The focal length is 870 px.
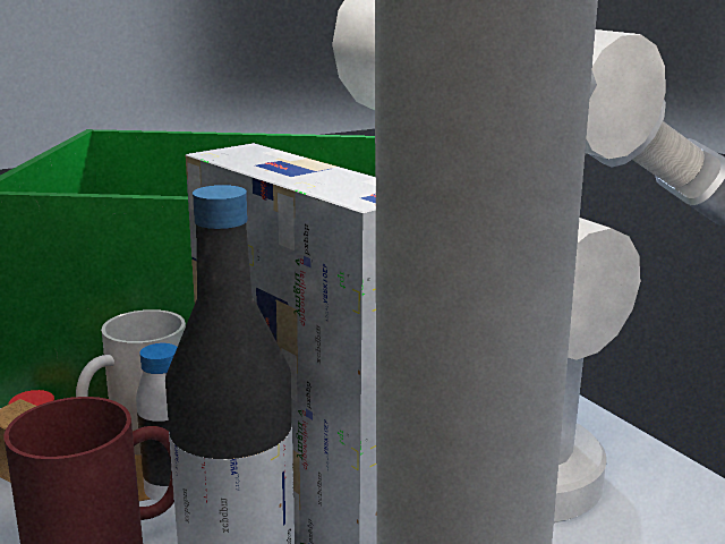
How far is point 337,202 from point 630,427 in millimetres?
476

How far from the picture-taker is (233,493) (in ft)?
1.693

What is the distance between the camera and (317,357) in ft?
1.786

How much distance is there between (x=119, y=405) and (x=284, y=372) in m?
0.179

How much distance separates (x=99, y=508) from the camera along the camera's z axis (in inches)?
23.38

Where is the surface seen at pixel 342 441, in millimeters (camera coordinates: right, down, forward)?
(-12, 106, 545)

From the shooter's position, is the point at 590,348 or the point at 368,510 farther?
the point at 590,348

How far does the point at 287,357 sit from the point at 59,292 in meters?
0.339

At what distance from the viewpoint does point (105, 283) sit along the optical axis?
806 millimetres

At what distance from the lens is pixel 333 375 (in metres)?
0.536

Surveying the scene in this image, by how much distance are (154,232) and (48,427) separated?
0.212 metres

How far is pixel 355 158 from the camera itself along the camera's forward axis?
3.429 ft

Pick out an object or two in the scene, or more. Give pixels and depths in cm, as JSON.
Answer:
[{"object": "bottle", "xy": [229, 396], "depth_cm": 49.5}, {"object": "mug", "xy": [79, 482], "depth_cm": 58.0}]

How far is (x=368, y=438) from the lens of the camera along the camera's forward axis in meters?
0.535

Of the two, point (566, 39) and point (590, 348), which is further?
point (590, 348)

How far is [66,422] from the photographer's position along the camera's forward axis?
0.650 meters

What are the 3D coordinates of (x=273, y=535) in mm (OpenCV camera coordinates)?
(-55, 164, 540)

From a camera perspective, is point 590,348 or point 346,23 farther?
point 590,348
